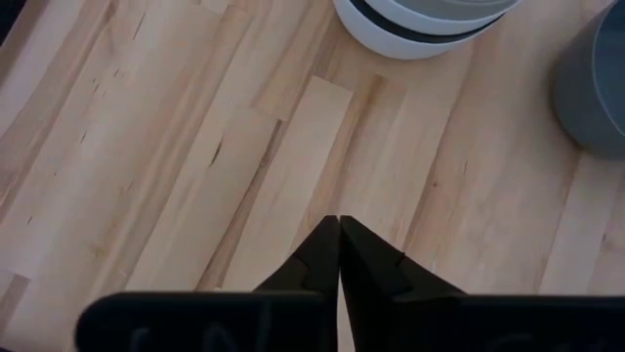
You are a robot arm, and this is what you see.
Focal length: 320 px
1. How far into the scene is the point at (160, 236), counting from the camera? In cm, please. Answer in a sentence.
The z-distance from the camera to the point at (160, 236) is 26.2 cm.
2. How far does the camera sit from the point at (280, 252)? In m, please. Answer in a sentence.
From the lens, the point at (280, 252) is about 0.271 m away.
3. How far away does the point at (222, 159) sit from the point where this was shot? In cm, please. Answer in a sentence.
Relative to the camera, the point at (222, 159) sits at a depth of 27.3 cm.
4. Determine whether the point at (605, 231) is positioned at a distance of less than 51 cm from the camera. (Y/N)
Y
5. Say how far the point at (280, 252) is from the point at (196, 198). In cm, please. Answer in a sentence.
Measured in 3D, the distance from the point at (280, 252) to the point at (196, 198) is 8.5 cm.
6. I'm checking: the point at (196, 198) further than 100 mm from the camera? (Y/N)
Y
